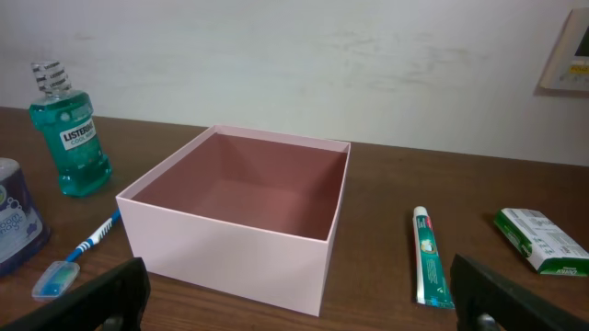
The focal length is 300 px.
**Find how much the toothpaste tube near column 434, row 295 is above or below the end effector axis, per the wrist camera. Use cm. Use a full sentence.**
In the eye-in-hand camera, the up/down gap between the gripper's aim and the toothpaste tube near column 434, row 295 is 16.1 cm down.

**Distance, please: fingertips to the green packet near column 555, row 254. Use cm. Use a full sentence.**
From the fingertips, the distance to the green packet near column 555, row 254 comes to 36.2 cm.

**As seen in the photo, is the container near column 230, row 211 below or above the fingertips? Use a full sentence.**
In the photo, the container near column 230, row 211 is above the fingertips.

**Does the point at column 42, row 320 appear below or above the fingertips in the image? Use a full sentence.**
In the image, the point at column 42, row 320 is below the fingertips.

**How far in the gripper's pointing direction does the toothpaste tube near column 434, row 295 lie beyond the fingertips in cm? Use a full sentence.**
Ignoring sideways offset, the toothpaste tube near column 434, row 295 is ahead of the fingertips along the tool axis by 13.5 cm.

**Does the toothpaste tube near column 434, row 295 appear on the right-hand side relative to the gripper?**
Yep

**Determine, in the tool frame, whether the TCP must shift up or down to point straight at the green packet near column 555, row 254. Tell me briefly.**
It's down.

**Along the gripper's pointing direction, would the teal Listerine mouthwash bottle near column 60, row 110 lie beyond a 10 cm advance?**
Yep

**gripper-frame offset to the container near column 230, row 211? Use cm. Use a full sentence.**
It's 8.4 cm left, 15.2 cm down and 26.7 cm forward in the gripper's frame.

